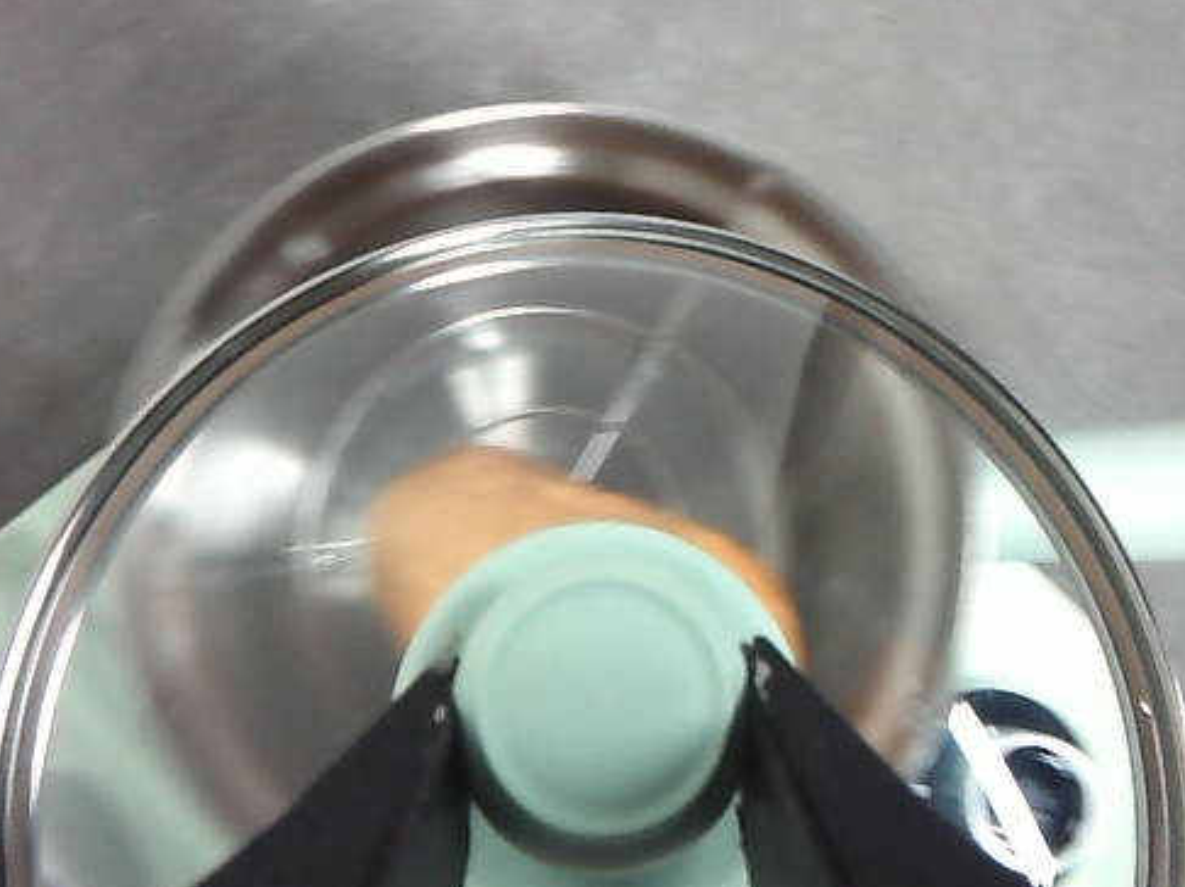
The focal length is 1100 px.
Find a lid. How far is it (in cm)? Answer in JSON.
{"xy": [842, 434], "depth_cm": 18.7}
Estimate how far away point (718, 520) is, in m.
0.197
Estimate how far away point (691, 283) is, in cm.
18.3
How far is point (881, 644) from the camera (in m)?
0.182
